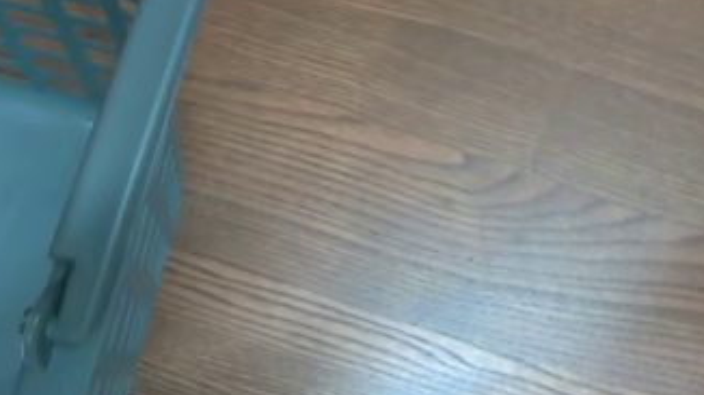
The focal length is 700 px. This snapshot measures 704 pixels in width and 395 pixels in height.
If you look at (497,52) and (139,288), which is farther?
(497,52)

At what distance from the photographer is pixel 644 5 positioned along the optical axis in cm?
51.9

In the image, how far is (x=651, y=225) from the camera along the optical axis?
478mm

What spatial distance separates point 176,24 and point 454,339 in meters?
0.318

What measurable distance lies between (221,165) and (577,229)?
243 millimetres

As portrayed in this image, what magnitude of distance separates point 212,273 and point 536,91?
0.256 meters

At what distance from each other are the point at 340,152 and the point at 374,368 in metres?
0.143

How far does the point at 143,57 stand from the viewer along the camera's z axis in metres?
0.181

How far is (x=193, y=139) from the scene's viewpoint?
467 millimetres

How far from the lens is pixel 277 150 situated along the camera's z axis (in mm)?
470

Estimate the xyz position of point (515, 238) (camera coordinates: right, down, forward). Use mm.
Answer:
(110, 27, 468)

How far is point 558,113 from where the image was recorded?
19.40 inches

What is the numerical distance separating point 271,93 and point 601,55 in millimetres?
241

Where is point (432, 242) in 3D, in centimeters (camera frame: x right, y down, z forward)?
(5.4, 3.0, 46.3)

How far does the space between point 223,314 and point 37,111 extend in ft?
0.550

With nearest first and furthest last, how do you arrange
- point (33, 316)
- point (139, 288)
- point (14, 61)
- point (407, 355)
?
point (33, 316) < point (139, 288) < point (14, 61) < point (407, 355)

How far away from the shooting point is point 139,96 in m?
0.179

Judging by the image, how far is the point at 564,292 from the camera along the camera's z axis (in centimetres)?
46.2

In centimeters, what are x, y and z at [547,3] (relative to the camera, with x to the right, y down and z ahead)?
(14.5, -14.4, 51.3)

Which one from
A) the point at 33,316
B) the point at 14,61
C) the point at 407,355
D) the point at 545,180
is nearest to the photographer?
the point at 33,316

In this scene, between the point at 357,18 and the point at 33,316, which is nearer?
the point at 33,316

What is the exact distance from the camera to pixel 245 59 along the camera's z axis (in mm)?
484

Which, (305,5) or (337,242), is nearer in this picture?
(337,242)
